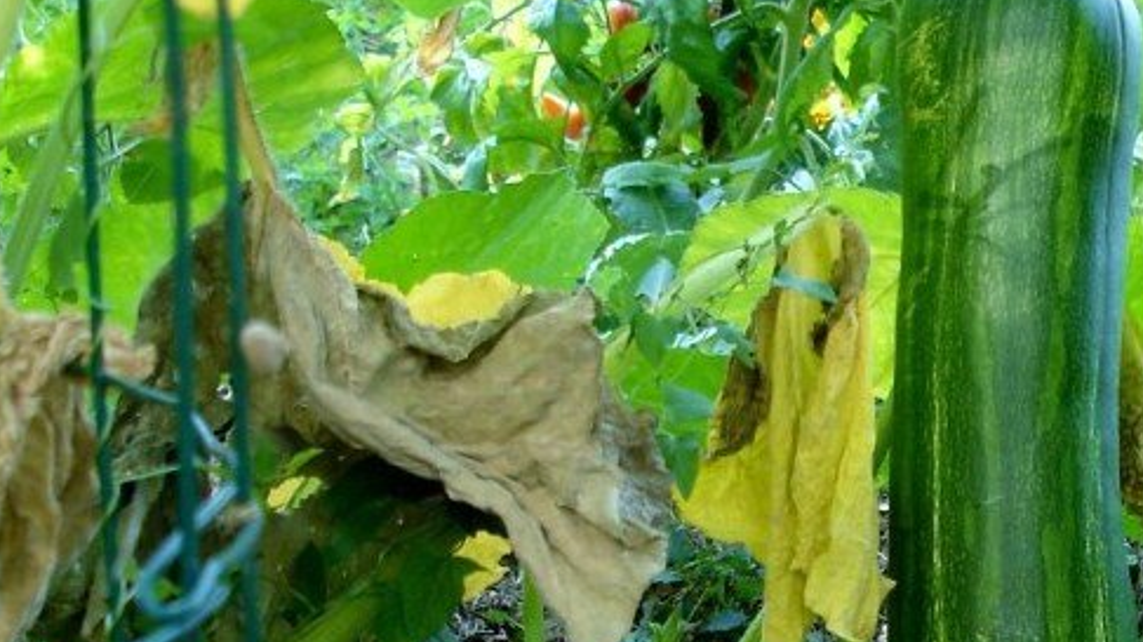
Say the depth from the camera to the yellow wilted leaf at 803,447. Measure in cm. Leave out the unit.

138.0

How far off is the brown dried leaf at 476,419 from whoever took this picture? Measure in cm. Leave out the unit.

124.9

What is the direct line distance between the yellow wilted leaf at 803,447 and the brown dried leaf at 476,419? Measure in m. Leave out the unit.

0.170

